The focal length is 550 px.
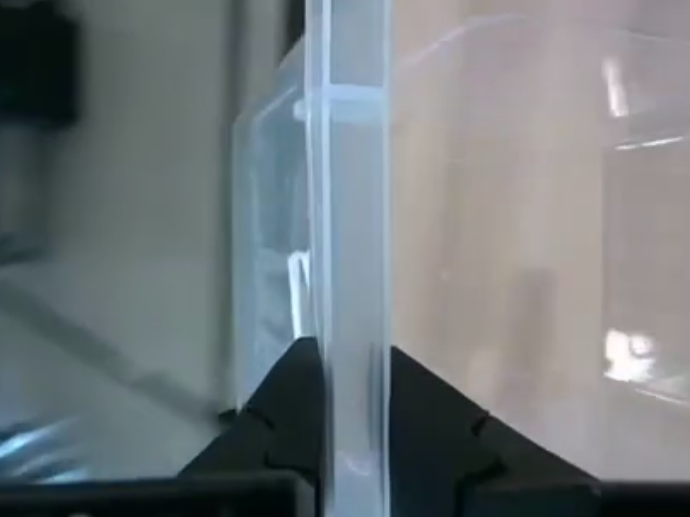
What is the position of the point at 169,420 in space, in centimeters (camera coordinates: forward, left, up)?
(192.2, 62.9, -58.1)

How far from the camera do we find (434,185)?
1.314 ft

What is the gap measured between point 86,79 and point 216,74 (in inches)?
33.71

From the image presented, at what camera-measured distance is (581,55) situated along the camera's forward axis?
1.114 ft

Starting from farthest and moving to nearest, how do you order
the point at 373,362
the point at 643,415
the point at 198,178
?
1. the point at 198,178
2. the point at 643,415
3. the point at 373,362

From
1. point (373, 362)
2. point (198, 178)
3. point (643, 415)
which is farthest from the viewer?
point (198, 178)

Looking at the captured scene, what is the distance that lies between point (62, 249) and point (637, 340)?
99.82 inches

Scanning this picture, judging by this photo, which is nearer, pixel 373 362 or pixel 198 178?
pixel 373 362

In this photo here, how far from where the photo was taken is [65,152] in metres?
2.369

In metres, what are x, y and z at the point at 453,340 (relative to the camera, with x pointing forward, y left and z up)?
(0.395, -0.075, -0.058)

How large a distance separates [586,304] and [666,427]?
78 millimetres

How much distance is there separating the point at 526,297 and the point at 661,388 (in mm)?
89

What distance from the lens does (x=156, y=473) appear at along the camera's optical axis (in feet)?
6.524

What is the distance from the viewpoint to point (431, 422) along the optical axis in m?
0.075

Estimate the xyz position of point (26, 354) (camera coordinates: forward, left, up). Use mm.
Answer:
(2691, 1631, -489)

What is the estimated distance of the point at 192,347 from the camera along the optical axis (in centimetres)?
182.5

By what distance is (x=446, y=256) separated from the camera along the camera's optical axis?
1.301 ft

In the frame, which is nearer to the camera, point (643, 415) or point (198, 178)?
point (643, 415)

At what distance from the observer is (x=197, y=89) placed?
70.29 inches

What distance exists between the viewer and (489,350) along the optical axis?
0.379 meters

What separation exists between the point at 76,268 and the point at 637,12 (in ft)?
7.938

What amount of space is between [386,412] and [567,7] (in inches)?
13.17
